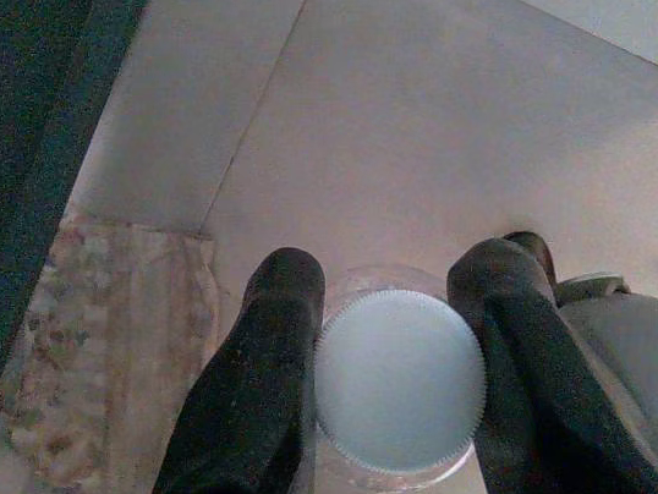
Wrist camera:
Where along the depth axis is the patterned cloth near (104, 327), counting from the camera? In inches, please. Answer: 24.1 inches
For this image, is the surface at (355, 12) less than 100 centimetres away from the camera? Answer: Yes
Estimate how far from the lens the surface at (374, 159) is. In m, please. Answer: 0.608 metres
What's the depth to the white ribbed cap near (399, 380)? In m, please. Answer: 0.077 metres
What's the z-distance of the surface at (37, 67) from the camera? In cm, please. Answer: 53.9 centimetres
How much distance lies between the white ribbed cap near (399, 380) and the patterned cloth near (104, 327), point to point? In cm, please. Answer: 61.1 centimetres
